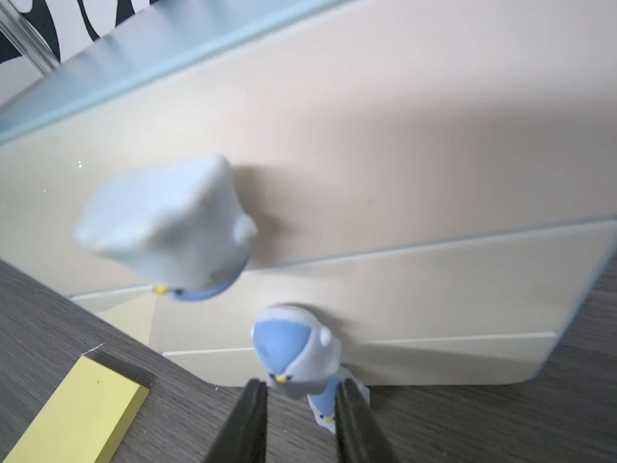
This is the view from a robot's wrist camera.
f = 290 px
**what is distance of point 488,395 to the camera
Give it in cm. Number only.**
14.2

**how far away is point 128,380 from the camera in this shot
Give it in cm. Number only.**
20.1

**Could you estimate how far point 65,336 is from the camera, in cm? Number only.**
26.7

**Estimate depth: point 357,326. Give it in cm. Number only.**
10.5

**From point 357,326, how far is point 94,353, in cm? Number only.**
24.7

